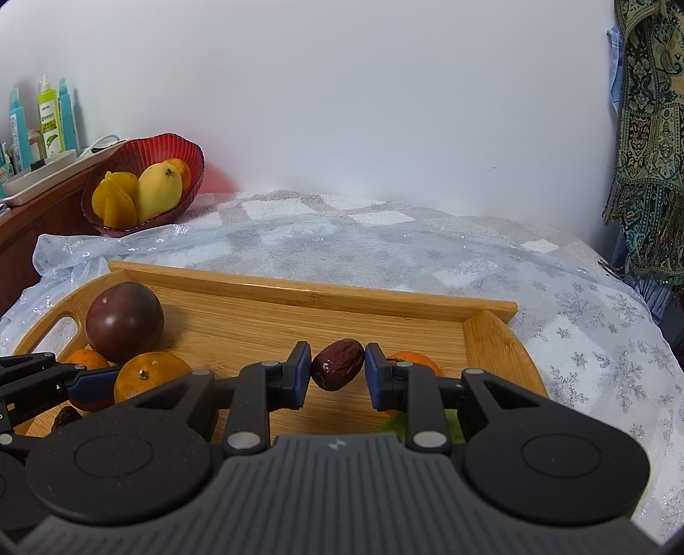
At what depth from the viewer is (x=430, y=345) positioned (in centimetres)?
21.5

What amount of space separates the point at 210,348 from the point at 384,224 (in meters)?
0.281

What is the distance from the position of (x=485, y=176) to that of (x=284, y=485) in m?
0.545

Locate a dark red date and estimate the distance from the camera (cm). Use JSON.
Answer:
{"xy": [337, 363], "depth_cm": 13.0}

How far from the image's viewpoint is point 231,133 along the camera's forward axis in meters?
0.516

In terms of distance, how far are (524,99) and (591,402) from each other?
1.482 feet

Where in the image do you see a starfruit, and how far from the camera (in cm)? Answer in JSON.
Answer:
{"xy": [115, 205], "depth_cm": 35.6}

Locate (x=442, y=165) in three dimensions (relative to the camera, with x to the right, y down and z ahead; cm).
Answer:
(17.1, -18.1, 48.8)

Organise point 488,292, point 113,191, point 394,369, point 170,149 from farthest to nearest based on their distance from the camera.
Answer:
point 170,149
point 113,191
point 488,292
point 394,369

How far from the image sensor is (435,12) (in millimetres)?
344

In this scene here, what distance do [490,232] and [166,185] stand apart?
45.8 cm

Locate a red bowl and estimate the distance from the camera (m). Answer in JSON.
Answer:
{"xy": [141, 149], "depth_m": 0.478}

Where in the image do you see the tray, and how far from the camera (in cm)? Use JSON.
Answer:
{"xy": [324, 294], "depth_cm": 24.2}

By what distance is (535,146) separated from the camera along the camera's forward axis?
430mm

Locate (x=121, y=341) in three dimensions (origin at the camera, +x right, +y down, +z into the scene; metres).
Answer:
(-0.149, 0.047, 0.177)

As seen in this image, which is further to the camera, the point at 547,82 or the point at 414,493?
the point at 547,82

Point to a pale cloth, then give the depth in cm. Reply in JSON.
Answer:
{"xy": [427, 255], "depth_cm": 33.8}

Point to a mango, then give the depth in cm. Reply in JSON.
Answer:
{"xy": [160, 190], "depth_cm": 38.0}

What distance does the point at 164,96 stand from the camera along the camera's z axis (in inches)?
19.03

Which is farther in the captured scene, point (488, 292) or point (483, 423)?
point (488, 292)

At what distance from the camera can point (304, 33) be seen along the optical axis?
398mm

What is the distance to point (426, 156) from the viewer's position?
0.486 meters

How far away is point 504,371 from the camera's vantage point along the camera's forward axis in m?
0.170
